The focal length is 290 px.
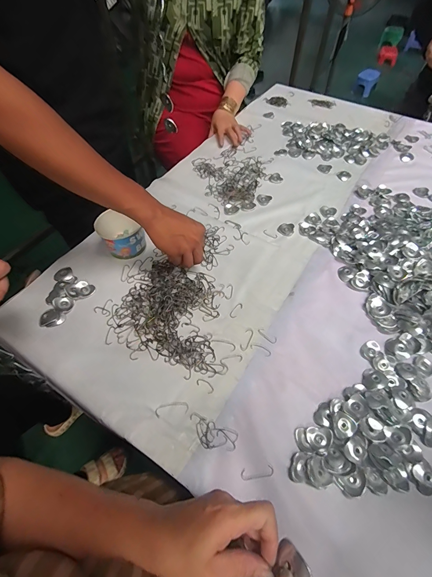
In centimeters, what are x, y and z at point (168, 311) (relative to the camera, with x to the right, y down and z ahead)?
(-8.6, 4.2, 53.3)

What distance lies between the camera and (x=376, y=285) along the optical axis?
55.7 cm

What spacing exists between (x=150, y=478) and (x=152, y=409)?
0.147 m

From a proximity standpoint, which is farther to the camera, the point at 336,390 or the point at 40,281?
the point at 40,281

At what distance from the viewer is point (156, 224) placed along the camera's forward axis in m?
0.491

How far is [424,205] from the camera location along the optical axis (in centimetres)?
70.3

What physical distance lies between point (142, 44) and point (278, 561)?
1224 millimetres

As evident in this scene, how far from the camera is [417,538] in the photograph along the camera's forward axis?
0.364 m

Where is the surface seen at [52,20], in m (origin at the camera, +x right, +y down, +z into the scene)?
(-0.232, -0.377, 0.412)

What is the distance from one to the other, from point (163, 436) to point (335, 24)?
287.6 centimetres

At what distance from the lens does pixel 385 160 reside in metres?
0.813

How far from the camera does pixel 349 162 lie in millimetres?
813

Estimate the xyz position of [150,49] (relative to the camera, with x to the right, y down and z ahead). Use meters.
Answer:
(-0.203, -0.742, 0.909)

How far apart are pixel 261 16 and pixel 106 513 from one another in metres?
1.242

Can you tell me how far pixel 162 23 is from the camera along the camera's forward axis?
0.846 m

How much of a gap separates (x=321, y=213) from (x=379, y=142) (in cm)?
37.8

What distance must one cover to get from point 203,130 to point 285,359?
892 millimetres

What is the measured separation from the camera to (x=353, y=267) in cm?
59.1

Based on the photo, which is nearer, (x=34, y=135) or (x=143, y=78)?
(x=34, y=135)

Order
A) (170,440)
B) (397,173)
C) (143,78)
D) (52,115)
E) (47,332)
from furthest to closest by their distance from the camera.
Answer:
(143,78), (397,173), (47,332), (170,440), (52,115)

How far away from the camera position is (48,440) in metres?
1.119

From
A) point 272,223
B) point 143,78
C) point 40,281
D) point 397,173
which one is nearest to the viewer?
point 40,281

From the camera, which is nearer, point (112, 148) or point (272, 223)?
point (112, 148)
